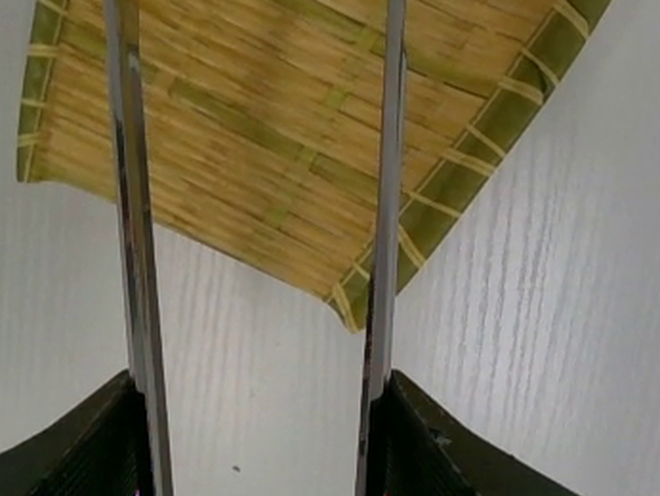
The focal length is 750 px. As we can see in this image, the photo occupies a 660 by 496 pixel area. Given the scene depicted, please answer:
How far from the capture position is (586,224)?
0.272 metres

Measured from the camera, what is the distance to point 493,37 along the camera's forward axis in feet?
0.794

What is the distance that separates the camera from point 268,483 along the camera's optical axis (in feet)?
0.939

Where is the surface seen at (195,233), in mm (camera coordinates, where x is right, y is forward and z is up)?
(-45, 246, 5)

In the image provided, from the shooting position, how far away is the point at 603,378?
28.2 cm

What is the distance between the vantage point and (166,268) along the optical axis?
0.273 m

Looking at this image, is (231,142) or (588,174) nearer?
(231,142)

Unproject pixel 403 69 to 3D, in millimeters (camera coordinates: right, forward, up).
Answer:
(23, 246, 57)

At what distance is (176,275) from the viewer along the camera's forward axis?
0.273 metres

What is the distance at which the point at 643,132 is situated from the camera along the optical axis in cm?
26.7

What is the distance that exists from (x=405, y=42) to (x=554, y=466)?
0.545 feet

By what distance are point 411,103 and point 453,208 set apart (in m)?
0.038

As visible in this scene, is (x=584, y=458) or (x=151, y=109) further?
(x=584, y=458)

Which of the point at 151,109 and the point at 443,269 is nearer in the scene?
the point at 151,109

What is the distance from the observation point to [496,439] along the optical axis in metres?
0.285

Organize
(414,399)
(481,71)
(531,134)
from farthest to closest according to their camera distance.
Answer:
1. (531,134)
2. (481,71)
3. (414,399)

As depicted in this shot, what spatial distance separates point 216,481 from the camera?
0.938ft

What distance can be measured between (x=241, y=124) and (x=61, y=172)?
0.199 ft

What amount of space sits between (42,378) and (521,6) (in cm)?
21.4

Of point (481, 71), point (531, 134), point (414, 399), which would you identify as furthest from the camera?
point (531, 134)

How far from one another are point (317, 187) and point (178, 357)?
87 mm

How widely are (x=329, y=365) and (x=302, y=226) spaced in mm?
62

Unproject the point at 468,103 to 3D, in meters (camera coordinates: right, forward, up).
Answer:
(0.043, 0.241, 0.045)
